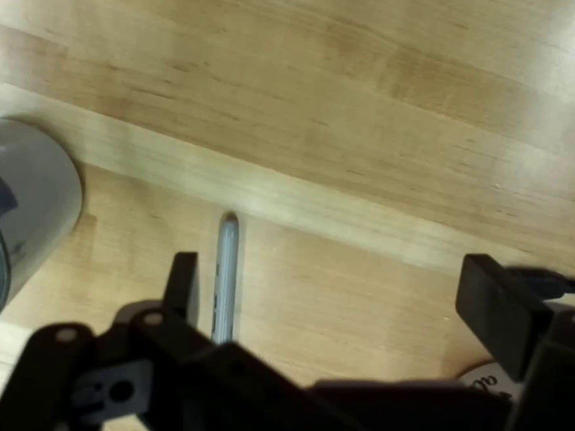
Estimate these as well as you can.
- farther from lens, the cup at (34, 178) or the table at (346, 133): the table
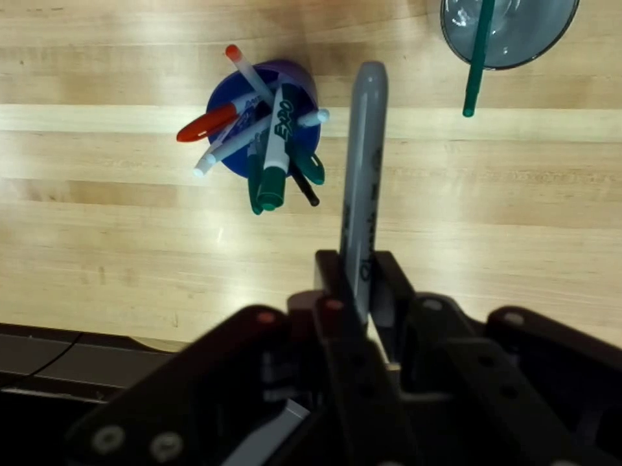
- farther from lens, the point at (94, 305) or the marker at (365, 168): the point at (94, 305)
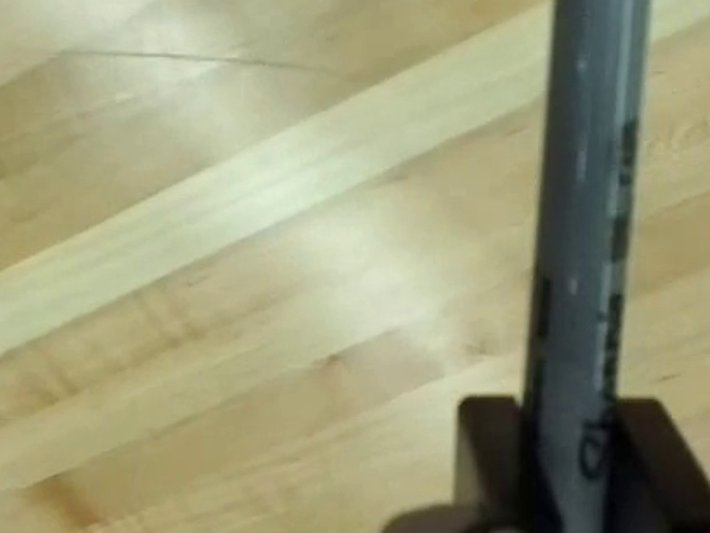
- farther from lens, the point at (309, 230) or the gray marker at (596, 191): the point at (309, 230)
